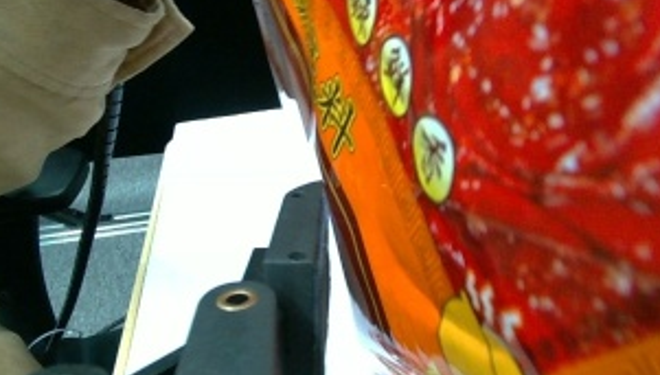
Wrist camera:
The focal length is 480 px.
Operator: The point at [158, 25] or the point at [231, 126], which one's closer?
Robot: the point at [158, 25]
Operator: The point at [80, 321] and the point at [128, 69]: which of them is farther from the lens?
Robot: the point at [80, 321]
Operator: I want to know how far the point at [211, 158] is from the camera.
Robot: around 45 cm
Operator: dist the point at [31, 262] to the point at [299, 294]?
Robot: around 53 cm
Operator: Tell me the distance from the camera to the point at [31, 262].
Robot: around 50 cm
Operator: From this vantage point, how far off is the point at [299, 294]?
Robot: around 8 cm
